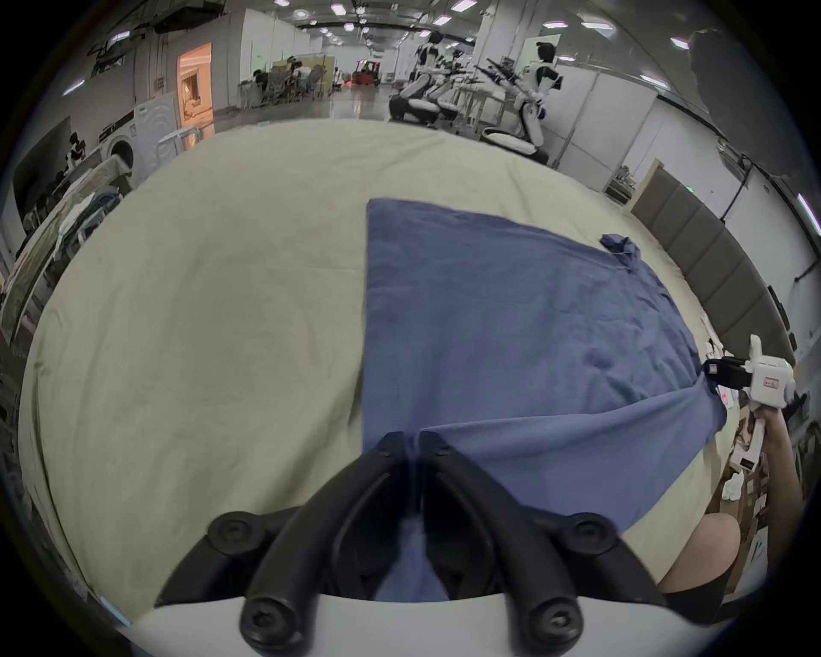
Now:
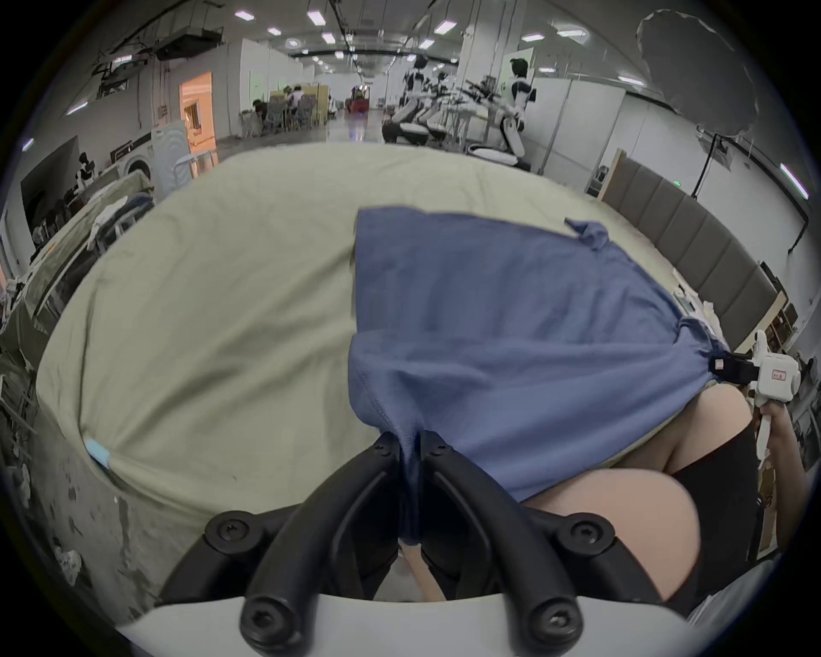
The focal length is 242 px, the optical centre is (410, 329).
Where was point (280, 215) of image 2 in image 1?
[204, 286]
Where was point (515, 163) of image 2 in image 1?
[532, 153]
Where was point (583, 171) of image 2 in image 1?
[603, 169]
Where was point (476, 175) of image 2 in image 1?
[507, 176]
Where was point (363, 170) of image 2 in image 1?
[355, 167]
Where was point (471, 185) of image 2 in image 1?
[511, 202]
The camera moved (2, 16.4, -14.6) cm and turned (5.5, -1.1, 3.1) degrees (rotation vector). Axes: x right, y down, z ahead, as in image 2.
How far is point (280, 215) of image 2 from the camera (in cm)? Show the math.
Match in image 1: (204, 286)
Lens distortion: too large to triangulate
Depth by eye ~ 31.3 cm
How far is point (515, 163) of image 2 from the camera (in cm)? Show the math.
Match in image 1: (532, 153)
Lens distortion: too large to triangulate
Depth by eye ~ 208.6 cm
